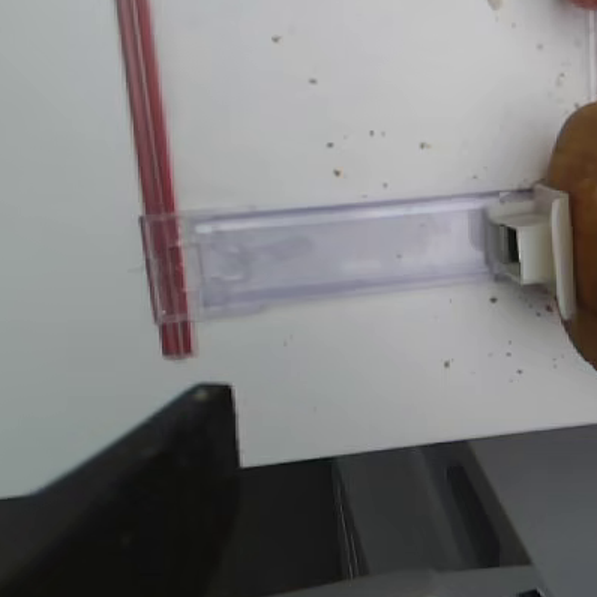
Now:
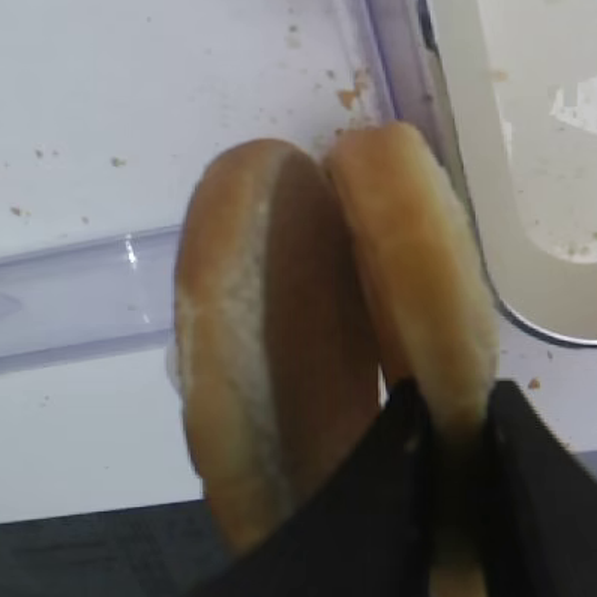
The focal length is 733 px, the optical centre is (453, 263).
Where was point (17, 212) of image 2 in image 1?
[337, 173]
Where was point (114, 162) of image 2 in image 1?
[422, 146]
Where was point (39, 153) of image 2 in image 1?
[372, 132]
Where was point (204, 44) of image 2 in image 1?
[507, 74]
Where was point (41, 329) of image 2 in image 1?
[316, 271]
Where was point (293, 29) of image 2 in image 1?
[562, 73]
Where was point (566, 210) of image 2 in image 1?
out of view
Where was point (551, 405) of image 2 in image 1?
out of view
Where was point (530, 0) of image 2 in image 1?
out of view
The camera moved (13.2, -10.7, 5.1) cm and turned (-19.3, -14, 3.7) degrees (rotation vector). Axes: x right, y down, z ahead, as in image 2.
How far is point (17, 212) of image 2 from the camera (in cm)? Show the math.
Match in image 1: (337, 173)
Lens distortion: small
With the camera's turn undone = (337, 173) rotated by (19.3, 14, -3.7) degrees = (501, -95)
Shift in x = 501 − 17 = 484 px
Pixels from centre = 501 − 453 = 48 px
Depth = (focal length × move right − pixels from centre × move ahead) / shift = (733 × 13.2 − 48 × 5.1) / 484 = (9675.6 − 244.8) / 484 = 9430.8 / 484 = 19.5 cm
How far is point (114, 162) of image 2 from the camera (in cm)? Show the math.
Match in image 1: (422, 146)
Lens distortion: small
With the camera's turn undone = (422, 146) rotated by (19.3, 14, -3.7) degrees = (595, -143)
Shift in x = 595 − 114 = 481 px
Pixels from centre = 595 − 453 = 142 px
Depth = (focal length × move right − pixels from centre × move ahead) / shift = (733 × 13.2 − 142 × 5.1) / 481 = (9675.6 − 724.2) / 481 = 8951.4 / 481 = 18.6 cm
